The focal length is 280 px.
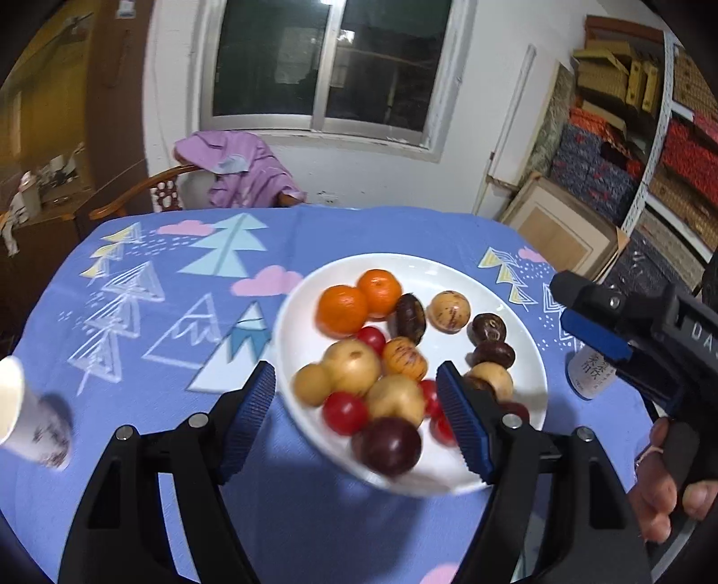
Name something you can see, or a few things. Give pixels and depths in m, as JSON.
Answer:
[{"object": "white plate", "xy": [449, 270], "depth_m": 0.317}, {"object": "piled fruits", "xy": [355, 369], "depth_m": 0.188}]

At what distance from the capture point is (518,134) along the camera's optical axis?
1.047 m

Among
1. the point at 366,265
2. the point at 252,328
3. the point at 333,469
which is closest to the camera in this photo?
the point at 333,469

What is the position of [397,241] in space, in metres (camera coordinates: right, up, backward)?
(0.063, 0.081, -0.402)

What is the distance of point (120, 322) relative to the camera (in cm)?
21.6

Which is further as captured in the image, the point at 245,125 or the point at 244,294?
the point at 245,125

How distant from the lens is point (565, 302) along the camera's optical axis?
0.108 m

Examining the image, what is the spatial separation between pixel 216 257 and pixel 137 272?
114 mm

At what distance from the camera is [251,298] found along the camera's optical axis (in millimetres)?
275

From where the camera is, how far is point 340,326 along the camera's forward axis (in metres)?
0.233

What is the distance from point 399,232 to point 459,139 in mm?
1041

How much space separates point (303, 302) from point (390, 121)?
4.089ft

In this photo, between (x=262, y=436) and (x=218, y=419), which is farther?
(x=262, y=436)

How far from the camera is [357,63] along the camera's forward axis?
911 millimetres

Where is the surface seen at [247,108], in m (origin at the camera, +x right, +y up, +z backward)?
(-0.497, 0.875, -0.997)

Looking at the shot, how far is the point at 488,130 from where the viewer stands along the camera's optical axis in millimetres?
1066

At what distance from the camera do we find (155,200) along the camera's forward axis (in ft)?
3.344

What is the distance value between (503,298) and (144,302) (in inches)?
17.90
